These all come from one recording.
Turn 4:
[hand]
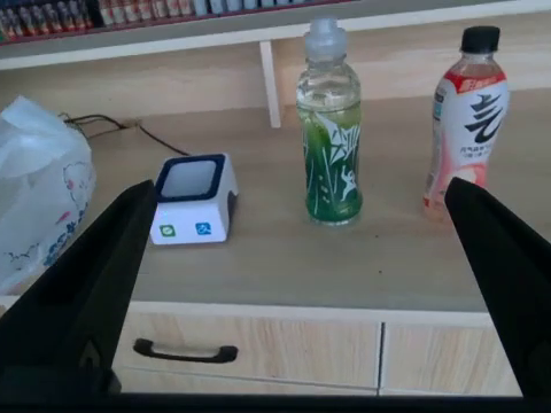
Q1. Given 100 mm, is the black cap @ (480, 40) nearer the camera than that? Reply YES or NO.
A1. NO

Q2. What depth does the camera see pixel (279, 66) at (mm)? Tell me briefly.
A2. In camera coordinates, pixel (279, 66) has a depth of 695 mm.

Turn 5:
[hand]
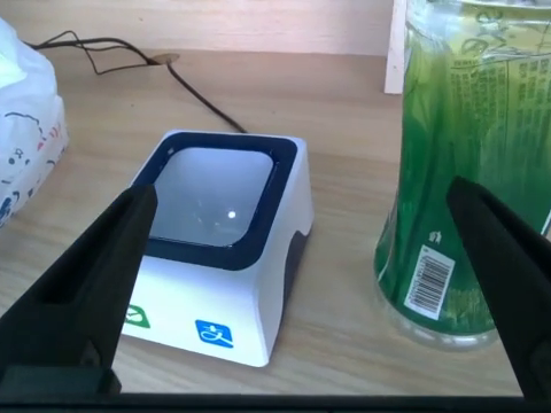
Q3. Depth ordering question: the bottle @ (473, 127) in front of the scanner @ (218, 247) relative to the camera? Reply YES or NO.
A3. YES

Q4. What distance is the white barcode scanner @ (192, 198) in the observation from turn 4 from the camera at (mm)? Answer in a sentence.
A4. The white barcode scanner @ (192, 198) in the observation from turn 4 appears at a camera distance of 420 mm.

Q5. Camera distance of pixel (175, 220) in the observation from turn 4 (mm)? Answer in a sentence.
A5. The distance from the camera to pixel (175, 220) in the observation from turn 4 comes out to 426 mm.

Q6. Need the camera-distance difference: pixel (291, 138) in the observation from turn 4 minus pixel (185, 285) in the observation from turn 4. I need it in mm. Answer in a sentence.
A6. Compared with pixel (185, 285) in the observation from turn 4, pixel (291, 138) in the observation from turn 4 is farther from the lens by 237 mm.

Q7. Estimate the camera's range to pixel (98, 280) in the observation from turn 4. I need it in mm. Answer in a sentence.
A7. Pixel (98, 280) in the observation from turn 4 lies at roughly 81 mm from the camera.

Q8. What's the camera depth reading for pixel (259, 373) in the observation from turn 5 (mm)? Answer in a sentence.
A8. From the look of it, pixel (259, 373) in the observation from turn 5 is 185 mm from the camera.

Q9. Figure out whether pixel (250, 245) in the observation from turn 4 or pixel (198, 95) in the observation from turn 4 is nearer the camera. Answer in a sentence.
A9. Of pixel (198, 95) in the observation from turn 4 and pixel (250, 245) in the observation from turn 4, the lower depth value goes to pixel (250, 245) in the observation from turn 4.

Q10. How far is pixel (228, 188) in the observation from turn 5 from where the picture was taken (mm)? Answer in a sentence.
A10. Measured from the camera, pixel (228, 188) in the observation from turn 5 is 214 mm away.

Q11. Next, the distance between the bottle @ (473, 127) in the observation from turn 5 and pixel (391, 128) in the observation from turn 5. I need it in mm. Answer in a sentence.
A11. In the real scene, the bottle @ (473, 127) in the observation from turn 5 and pixel (391, 128) in the observation from turn 5 are separated by 240 mm, point to point.

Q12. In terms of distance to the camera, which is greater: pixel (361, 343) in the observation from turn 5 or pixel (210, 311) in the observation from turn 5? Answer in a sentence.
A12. As for pixel (361, 343) in the observation from turn 5 and pixel (210, 311) in the observation from turn 5, the farther away is pixel (361, 343) in the observation from turn 5.

